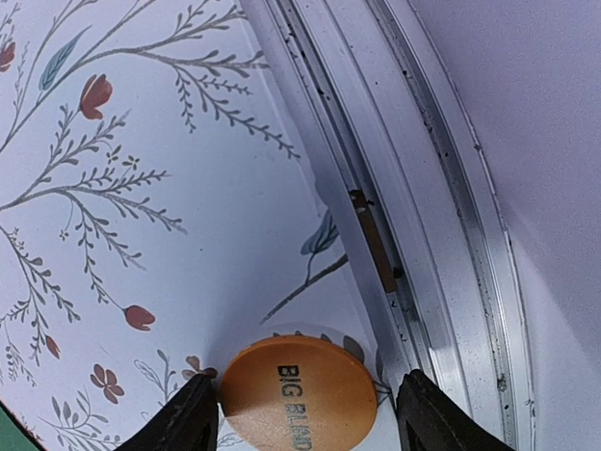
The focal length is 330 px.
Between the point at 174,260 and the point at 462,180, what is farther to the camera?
the point at 462,180

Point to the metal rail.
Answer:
(417, 214)

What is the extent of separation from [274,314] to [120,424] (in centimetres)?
9.0

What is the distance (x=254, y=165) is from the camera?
8.4 centimetres

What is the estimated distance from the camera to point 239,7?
0.260 ft

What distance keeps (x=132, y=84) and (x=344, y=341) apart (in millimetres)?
99

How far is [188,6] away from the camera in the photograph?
81 millimetres

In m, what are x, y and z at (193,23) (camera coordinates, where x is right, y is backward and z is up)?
(-0.032, -0.082, 0.060)

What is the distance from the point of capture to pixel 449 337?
101mm

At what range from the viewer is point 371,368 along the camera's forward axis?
3.43 inches

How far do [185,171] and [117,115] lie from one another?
0.032m

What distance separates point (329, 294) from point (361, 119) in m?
0.053

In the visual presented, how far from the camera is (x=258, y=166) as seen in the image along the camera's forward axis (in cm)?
8.4

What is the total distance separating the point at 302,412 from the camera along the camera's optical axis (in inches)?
3.51

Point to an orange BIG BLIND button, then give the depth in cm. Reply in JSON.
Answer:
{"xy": [298, 394], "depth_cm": 8.8}

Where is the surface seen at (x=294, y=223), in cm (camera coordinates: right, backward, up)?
(-0.2, -8.5, 0.1)

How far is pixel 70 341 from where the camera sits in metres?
0.102

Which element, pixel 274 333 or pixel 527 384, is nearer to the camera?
pixel 274 333
